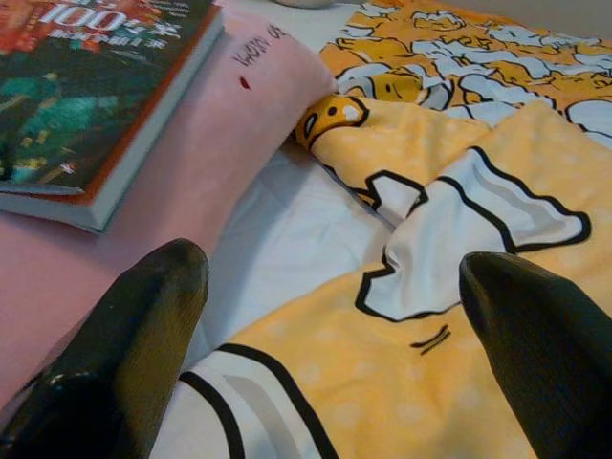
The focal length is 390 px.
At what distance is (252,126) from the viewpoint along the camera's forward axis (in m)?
0.265

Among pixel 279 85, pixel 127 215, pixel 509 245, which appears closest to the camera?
pixel 127 215

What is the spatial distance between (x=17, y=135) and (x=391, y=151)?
0.848ft

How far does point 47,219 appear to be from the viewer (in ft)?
0.507

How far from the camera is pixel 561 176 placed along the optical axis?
26.7 centimetres

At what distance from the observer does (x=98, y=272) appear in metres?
0.156

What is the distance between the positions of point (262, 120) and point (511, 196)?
0.178 meters

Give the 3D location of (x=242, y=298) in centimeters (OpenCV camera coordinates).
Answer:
(-4.1, 4.6, 24.3)

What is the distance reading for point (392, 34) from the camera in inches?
31.60

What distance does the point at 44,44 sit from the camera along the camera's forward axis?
0.209 meters

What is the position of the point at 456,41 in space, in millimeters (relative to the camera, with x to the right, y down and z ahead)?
(303, -377, 799)

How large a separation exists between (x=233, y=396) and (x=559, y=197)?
0.763 ft

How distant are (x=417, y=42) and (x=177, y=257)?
0.819m

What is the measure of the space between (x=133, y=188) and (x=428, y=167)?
0.742ft

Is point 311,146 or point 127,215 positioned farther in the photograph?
point 311,146

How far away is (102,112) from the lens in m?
0.175

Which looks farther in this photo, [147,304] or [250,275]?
[250,275]

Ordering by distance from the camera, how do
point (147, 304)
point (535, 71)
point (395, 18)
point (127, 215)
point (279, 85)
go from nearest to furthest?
point (147, 304) → point (127, 215) → point (279, 85) → point (535, 71) → point (395, 18)

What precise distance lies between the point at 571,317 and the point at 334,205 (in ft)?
0.859

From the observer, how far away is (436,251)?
0.244 meters

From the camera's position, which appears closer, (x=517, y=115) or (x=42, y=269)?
(x=42, y=269)

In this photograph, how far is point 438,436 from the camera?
0.535ft

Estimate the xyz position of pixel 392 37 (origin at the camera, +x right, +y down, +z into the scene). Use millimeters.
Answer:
(169, -378, 785)
